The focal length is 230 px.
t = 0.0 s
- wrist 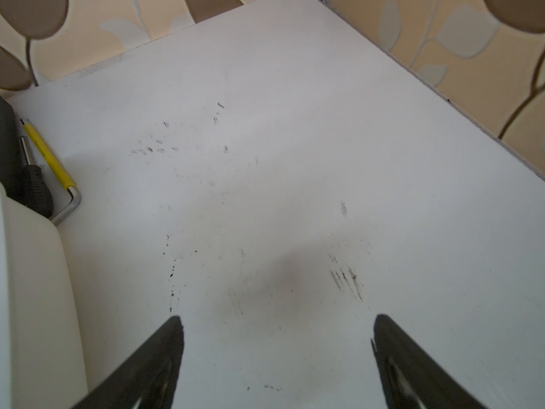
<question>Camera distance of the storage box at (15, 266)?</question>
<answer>15.3 centimeters.</answer>
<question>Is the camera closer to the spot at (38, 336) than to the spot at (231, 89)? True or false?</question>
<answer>True.</answer>
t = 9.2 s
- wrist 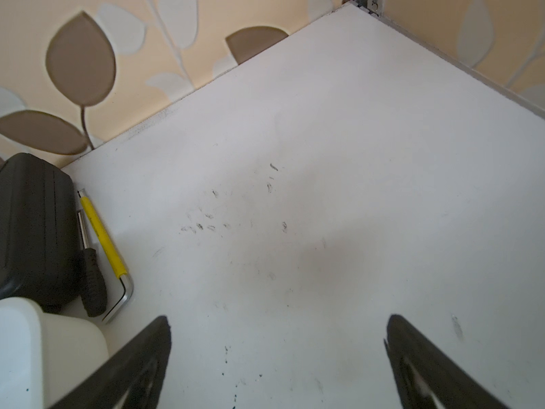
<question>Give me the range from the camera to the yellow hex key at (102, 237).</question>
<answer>26.0 centimeters.</answer>
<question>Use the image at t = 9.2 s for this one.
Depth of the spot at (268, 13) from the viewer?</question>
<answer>34.6 centimeters.</answer>
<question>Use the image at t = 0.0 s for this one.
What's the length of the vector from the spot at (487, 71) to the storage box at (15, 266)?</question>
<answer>48.0 centimeters.</answer>
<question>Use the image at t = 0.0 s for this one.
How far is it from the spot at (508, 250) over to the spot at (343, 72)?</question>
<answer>25.2 centimeters.</answer>
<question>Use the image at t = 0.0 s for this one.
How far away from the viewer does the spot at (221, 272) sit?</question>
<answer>20.0 centimeters.</answer>
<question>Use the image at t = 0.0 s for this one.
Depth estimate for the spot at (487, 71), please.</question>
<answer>26.7 centimeters.</answer>
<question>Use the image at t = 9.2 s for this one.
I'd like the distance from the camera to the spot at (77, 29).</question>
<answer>27.8 centimeters.</answer>
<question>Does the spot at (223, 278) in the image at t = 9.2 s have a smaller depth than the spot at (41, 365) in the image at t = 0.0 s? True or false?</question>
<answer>False.</answer>
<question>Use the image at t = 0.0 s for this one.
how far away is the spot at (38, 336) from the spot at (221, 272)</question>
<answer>11.7 centimeters.</answer>
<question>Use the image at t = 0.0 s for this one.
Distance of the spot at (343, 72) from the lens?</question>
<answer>30.3 centimeters.</answer>
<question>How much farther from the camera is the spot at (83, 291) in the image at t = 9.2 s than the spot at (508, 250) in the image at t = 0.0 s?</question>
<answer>4.1 centimeters.</answer>
